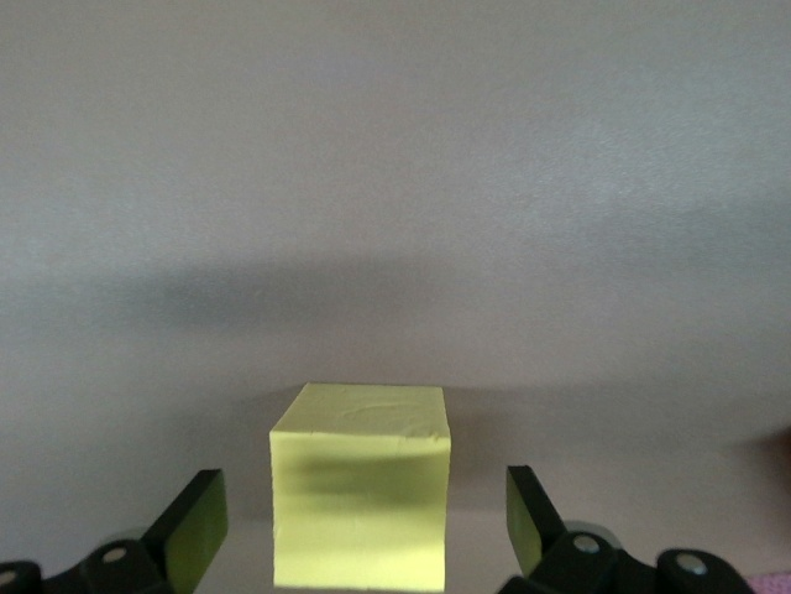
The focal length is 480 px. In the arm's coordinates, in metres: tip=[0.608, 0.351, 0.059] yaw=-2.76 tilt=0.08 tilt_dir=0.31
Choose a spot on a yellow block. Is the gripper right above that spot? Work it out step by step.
Yellow block: pixel (361, 452)
Spot straight below the gripper: (367, 472)
Offset right in the image ≈ -0.002 m
Offset up in the image ≈ 0.006 m
Image right, in the arm's axes = (cos(yaw), sin(yaw)) = (cos(-2.76), sin(-2.76)) = (-0.928, -0.372)
Image up, in the arm's axes = (-sin(yaw), cos(yaw)) = (0.372, -0.928)
Move = offset right × image right + offset up × image up = -0.002 × (-0.928, -0.372) + 0.006 × (0.372, -0.928) = (0.004, -0.005) m
New position = tip + move = (0.608, 0.351) + (0.004, -0.005) = (0.612, 0.346) m
Length of the move = √(0.004² + (-0.005)²) = 0.006 m
Lined up (within 0.02 m)? 0.006 < 0.02, so yes
